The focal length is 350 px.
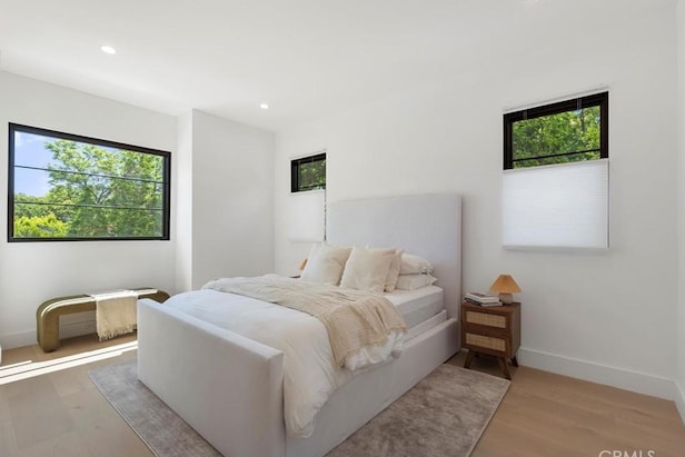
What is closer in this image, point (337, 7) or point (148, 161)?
point (337, 7)

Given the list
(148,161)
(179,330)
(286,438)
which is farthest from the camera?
(148,161)

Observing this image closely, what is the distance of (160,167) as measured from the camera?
468 cm

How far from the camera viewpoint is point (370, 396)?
222 cm

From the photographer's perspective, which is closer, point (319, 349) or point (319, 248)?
point (319, 349)

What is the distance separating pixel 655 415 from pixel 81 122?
18.7ft

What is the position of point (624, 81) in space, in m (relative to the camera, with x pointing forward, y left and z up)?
(2.63, -2.13, 1.11)

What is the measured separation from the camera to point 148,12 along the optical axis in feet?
8.44

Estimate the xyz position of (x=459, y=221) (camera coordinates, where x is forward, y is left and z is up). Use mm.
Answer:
(3353, -1124, 63)

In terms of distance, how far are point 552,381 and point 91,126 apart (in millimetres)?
5193

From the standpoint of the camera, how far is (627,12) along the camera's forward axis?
8.35 ft

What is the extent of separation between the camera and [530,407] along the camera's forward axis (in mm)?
2376

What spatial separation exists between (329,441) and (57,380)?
2311mm

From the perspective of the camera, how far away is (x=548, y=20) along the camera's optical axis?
8.60 ft

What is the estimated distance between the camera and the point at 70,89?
3.83 metres

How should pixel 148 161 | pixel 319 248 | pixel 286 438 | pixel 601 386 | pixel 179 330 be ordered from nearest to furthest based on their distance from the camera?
pixel 286 438
pixel 179 330
pixel 601 386
pixel 319 248
pixel 148 161

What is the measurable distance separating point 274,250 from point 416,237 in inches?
101

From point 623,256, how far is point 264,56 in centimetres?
334

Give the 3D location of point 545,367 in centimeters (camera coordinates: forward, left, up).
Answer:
(294, -171, -117)

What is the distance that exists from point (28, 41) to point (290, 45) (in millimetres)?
2164

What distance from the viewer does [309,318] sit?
2.08 meters

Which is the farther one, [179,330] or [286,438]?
[179,330]

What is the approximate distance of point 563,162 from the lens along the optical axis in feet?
9.51
